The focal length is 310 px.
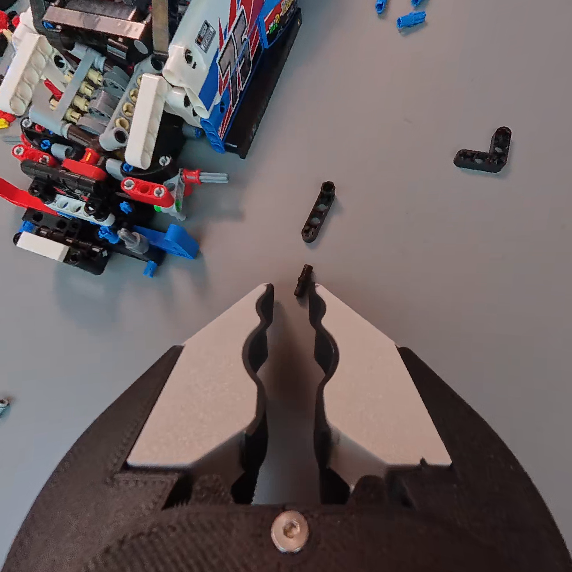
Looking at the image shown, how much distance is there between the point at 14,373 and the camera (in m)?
0.163

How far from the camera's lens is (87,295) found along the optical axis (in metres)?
0.171

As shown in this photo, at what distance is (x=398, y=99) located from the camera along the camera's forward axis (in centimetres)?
18.2

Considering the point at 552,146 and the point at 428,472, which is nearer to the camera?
the point at 428,472

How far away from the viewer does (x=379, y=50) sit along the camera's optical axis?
7.60 inches

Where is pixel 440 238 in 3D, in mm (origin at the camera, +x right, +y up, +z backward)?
(76, 22, -157)

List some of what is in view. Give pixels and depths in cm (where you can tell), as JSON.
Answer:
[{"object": "small black pin", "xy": [303, 280]}, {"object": "short black beam", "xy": [318, 212], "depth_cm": 16.4}, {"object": "half-built car", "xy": [177, 63], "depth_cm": 14.4}, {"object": "grey table", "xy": [485, 307], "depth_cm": 14.4}]

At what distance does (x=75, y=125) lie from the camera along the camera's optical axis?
0.163 m

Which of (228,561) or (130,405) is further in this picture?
(130,405)

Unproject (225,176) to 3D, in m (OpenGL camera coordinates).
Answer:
(-0.030, 0.053, -0.162)

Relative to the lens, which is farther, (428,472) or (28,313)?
(28,313)

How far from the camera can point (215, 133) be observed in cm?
17.1

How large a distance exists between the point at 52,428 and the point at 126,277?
0.083 m

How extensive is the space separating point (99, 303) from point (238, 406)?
13.1 cm

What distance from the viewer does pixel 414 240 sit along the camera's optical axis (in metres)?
0.158

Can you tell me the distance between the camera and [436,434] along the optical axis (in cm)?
6.6

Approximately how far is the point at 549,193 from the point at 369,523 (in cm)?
17.9
